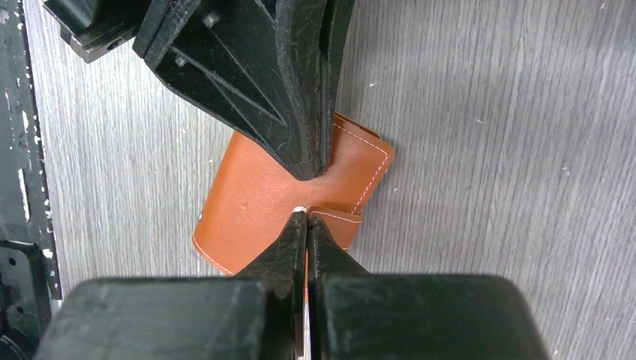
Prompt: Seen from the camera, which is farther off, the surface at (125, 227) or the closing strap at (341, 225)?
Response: the surface at (125, 227)

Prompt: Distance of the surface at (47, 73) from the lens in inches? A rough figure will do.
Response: 8 inches

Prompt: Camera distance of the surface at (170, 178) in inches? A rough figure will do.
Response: 8 inches

